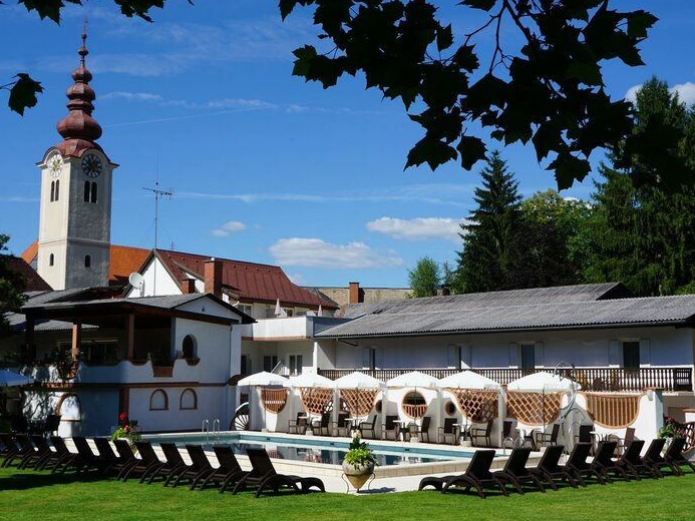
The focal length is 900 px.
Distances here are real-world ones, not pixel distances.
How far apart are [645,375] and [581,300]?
11156 millimetres

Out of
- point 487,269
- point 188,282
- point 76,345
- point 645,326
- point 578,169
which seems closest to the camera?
point 578,169

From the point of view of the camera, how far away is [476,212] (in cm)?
6549

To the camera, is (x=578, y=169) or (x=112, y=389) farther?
(x=112, y=389)

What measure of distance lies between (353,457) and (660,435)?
11505 millimetres

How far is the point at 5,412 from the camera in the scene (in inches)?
1377

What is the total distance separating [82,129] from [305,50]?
233ft

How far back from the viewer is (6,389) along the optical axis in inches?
1434

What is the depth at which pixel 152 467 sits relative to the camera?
19145 millimetres

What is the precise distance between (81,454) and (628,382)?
700 inches

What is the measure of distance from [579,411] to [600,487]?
1001 cm

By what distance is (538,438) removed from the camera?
26752 millimetres

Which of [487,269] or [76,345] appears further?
[487,269]

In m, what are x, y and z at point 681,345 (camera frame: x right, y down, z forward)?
(11.13, 2.83, 30.19)

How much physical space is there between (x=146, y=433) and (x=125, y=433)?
32.0 ft

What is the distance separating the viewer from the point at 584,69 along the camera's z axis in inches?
160

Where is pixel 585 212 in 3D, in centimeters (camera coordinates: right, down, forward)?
(1906, -382, 7253)

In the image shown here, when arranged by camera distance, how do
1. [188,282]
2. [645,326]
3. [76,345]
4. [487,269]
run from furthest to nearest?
[487,269] > [188,282] > [76,345] > [645,326]

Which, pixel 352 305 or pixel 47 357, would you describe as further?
pixel 352 305

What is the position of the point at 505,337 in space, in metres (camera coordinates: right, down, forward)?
(6.21, 3.01, 35.39)

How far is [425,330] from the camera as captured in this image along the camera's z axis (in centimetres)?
3681

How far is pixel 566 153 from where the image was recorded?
4.23 metres

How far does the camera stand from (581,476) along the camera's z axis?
18.5 m
